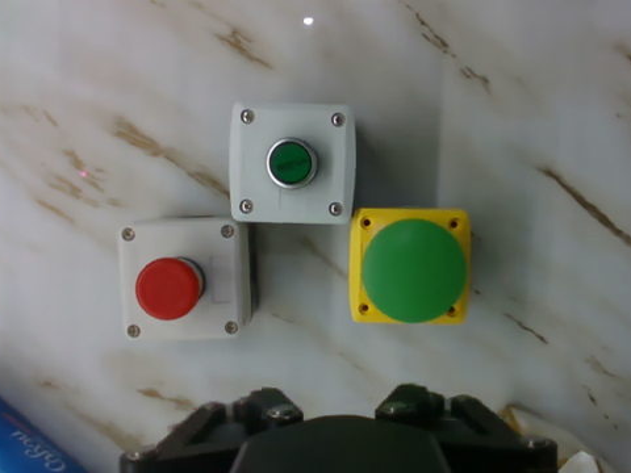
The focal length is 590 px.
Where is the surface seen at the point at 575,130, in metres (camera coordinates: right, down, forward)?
(0.180, -0.073, 0.404)

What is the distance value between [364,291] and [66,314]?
0.720ft

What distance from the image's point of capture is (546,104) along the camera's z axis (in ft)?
1.322

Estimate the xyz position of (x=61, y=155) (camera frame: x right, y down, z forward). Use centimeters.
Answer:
(-17.5, -5.6, 42.1)

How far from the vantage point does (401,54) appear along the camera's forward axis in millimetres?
404

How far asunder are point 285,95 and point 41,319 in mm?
233

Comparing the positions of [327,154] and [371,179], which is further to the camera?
[371,179]

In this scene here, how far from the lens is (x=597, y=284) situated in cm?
41.3

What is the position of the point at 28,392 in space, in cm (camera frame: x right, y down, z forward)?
(-20.3, 11.0, 43.6)

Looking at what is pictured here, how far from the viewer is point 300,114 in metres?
0.340

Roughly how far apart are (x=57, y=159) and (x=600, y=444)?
43.4 centimetres

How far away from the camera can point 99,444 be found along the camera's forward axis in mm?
437

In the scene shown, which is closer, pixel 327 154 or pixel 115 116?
pixel 327 154

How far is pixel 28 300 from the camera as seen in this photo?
43.1 centimetres

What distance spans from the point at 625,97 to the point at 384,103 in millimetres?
166

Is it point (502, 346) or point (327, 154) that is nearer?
point (327, 154)

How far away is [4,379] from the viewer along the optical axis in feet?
1.430

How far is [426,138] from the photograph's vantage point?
0.409 m

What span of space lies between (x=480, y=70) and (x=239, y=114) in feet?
0.571

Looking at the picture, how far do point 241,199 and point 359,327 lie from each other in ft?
0.451

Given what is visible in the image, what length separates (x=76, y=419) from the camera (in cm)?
43.6
